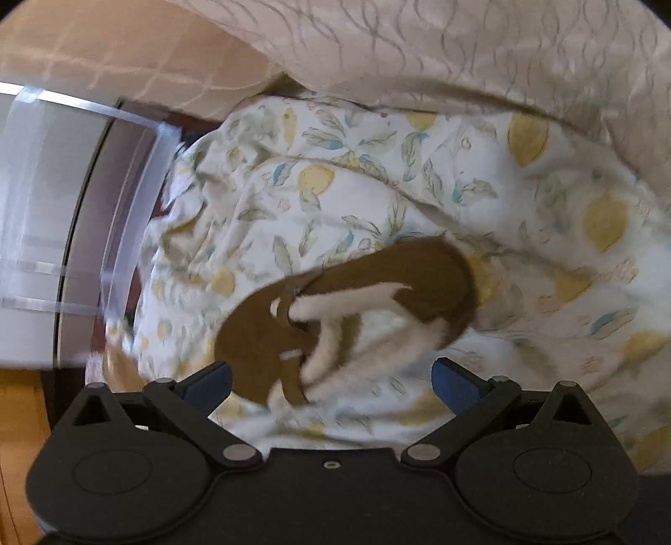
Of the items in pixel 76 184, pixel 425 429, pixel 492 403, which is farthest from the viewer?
pixel 76 184

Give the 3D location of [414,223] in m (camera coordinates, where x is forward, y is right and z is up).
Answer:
(0.206, 0.056, 0.046)

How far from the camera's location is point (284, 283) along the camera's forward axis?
0.254 m

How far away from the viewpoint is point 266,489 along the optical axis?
0.150 ft

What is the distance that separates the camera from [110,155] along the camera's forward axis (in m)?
0.492

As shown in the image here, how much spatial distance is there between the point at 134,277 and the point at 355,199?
0.407m

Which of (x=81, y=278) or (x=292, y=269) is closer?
(x=292, y=269)

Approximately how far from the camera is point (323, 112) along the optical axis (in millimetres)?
241

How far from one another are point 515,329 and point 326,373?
0.128 metres

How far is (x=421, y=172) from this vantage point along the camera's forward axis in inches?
8.24

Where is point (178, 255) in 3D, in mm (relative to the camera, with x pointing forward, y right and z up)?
(367, -198, 46)

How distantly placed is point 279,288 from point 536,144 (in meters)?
0.222

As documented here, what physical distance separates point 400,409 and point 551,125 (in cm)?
22.6

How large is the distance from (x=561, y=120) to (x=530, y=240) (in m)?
0.084

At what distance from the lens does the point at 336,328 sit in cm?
20.6

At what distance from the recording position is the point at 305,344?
21.9 cm

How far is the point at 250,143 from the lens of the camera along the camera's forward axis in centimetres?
31.3

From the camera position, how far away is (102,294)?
472 mm

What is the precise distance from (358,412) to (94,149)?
688mm

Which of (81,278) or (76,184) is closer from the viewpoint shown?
(76,184)

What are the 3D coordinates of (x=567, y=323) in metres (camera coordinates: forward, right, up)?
(0.161, 0.152, -0.021)

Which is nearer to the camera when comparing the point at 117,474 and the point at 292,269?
the point at 117,474

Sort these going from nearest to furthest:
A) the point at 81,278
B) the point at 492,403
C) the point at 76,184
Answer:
1. the point at 492,403
2. the point at 76,184
3. the point at 81,278
